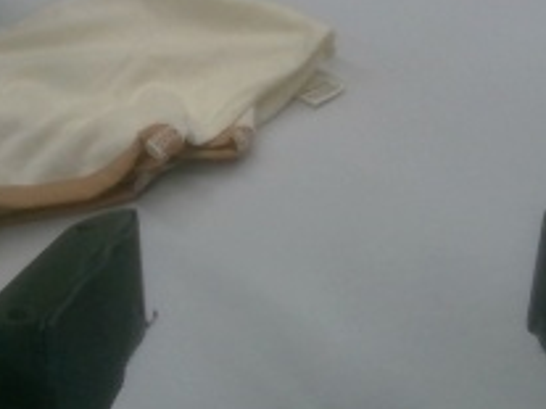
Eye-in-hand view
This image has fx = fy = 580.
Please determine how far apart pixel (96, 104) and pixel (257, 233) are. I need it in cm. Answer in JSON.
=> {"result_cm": 9.2}
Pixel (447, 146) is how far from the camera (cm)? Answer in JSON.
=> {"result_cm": 22.1}
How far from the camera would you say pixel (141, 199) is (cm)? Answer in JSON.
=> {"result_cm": 20.7}
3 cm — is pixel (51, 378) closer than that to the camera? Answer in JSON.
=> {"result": false}
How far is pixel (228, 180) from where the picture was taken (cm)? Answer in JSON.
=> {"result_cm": 21.2}
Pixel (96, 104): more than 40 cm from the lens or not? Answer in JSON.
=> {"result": false}
